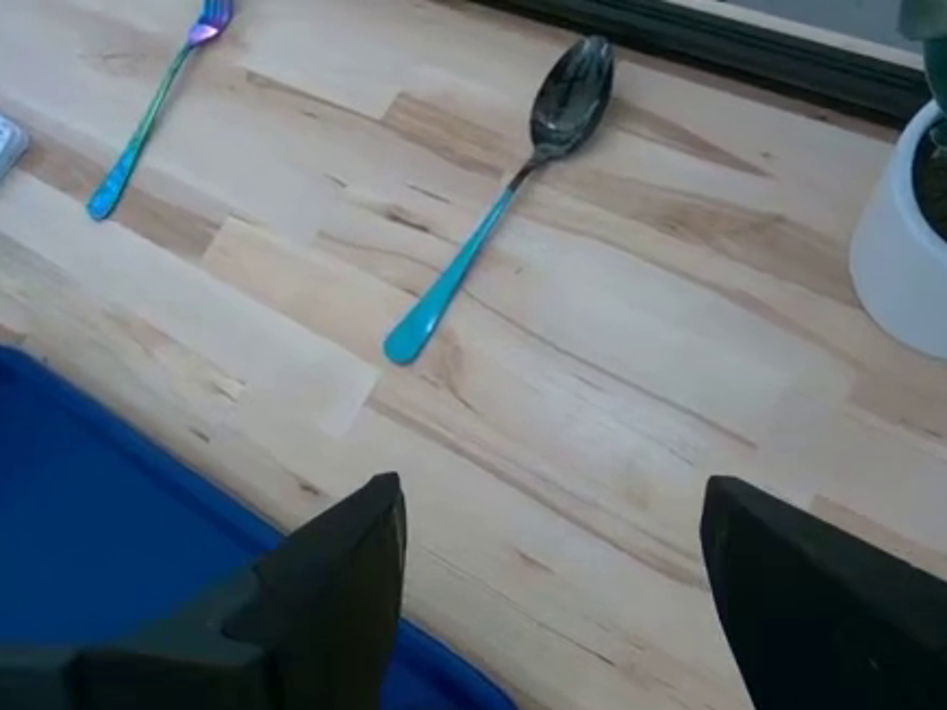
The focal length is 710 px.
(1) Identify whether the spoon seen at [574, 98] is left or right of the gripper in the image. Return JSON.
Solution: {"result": "right"}
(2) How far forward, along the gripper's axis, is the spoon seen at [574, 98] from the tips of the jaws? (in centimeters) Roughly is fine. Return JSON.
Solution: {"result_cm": 32}
